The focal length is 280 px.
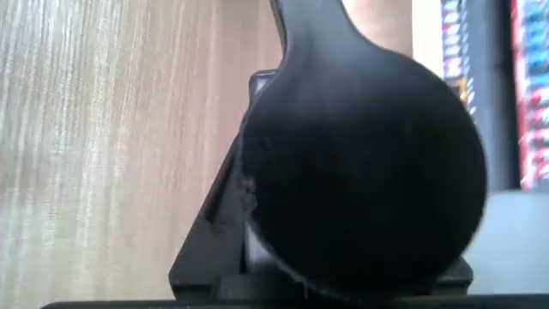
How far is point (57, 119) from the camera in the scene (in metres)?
0.205

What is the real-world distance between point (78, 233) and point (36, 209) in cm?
3.4

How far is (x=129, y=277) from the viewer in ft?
0.800

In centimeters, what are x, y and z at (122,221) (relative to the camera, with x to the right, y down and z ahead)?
(-13.2, 5.9, 24.2)

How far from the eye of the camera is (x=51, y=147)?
7.90 inches

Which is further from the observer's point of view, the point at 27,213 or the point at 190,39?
the point at 190,39

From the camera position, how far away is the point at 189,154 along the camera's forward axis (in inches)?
12.24

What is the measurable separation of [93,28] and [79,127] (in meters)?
0.084

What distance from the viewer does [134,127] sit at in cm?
25.7

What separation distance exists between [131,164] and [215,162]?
110mm

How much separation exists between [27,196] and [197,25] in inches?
9.63

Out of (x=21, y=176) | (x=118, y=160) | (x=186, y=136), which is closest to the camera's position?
(x=21, y=176)

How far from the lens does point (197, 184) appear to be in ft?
1.043

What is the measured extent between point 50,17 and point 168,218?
19.2 centimetres

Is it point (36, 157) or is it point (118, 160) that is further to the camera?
point (118, 160)

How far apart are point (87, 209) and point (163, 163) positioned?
7.9 centimetres

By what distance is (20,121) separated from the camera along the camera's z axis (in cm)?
18.7

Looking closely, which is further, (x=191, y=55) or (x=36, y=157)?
(x=191, y=55)

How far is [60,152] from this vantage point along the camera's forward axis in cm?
20.6

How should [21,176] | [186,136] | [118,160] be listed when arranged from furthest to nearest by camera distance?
[186,136] → [118,160] → [21,176]

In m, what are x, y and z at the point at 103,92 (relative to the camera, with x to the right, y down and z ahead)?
(-0.144, -0.051, 0.235)

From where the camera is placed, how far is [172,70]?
11.74 inches

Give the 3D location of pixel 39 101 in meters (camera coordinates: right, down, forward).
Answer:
(-0.166, -0.036, 0.197)
